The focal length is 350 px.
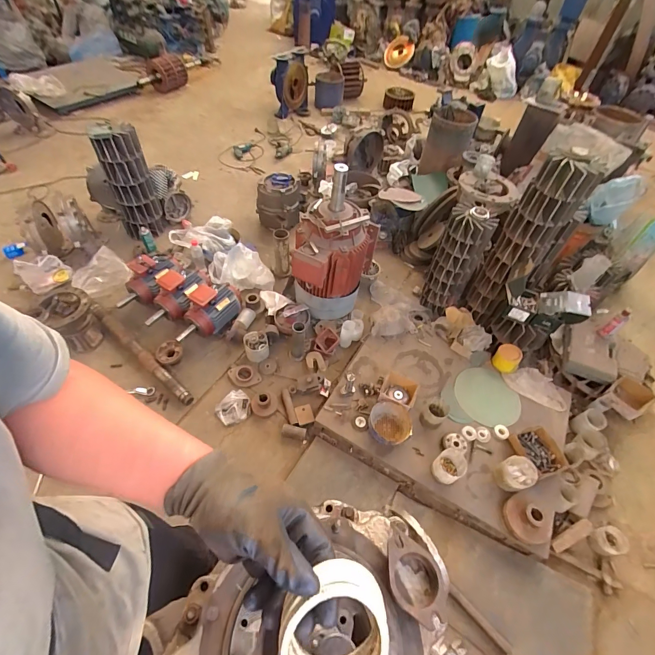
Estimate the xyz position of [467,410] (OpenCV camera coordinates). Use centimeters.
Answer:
(61.2, 36.0, 150.5)

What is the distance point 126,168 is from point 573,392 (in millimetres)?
2506

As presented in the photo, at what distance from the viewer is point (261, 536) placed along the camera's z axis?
0.950ft

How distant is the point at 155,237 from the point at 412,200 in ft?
5.24

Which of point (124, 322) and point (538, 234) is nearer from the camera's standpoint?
point (538, 234)

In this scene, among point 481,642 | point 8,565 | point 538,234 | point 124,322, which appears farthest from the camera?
point 124,322

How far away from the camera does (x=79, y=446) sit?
333 millimetres

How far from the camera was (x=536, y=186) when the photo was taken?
4.643 feet

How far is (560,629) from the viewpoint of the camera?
1106mm

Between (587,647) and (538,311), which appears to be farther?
(538,311)

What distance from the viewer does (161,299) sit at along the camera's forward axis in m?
1.67

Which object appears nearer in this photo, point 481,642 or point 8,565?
point 8,565

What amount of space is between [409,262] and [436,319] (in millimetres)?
494

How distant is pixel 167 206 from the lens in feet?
7.09

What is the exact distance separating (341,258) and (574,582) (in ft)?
4.90

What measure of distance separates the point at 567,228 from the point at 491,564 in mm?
1468

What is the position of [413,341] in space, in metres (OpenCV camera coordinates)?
(0.433, 0.070, 1.734)

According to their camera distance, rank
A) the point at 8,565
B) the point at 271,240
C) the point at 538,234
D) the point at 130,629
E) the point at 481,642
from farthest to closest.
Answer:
the point at 271,240, the point at 538,234, the point at 481,642, the point at 130,629, the point at 8,565

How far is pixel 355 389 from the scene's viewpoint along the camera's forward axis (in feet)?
4.94

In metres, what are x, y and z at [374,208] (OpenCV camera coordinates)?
(0.308, -0.786, 2.282)

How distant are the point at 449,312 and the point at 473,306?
13.2 cm

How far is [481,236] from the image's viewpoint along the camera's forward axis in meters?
1.62

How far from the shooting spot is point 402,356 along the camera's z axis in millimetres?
1671
